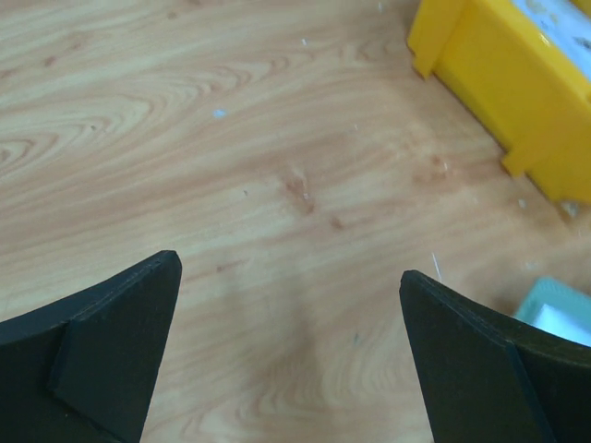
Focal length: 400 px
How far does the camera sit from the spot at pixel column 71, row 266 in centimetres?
23.7 centimeters
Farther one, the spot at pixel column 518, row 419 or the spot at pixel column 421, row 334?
the spot at pixel column 421, row 334
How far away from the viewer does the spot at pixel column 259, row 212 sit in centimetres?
24.7 centimeters
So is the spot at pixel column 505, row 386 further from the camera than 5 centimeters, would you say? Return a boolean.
true
